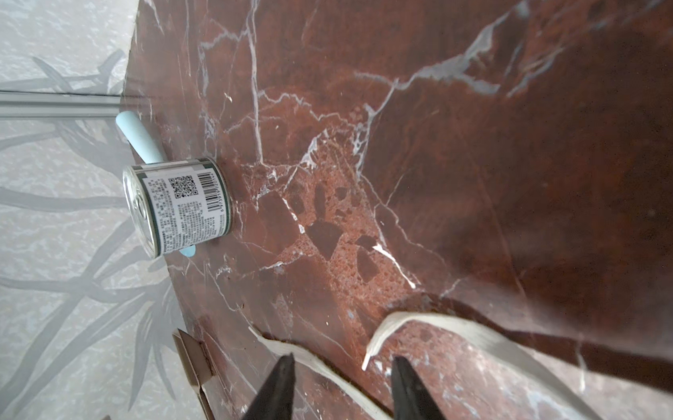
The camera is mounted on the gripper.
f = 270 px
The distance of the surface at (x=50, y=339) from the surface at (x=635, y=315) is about 67.8 cm.
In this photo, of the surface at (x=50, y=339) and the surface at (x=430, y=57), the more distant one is the surface at (x=50, y=339).
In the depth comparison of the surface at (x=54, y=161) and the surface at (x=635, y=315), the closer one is the surface at (x=635, y=315).
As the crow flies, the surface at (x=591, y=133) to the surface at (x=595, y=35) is 2.3 cm.
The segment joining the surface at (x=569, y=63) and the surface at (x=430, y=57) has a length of 4.1 cm.
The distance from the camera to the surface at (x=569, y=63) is 7.4 cm.
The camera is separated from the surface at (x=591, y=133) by 7.3 cm.
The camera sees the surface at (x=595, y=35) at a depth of 6.9 cm.
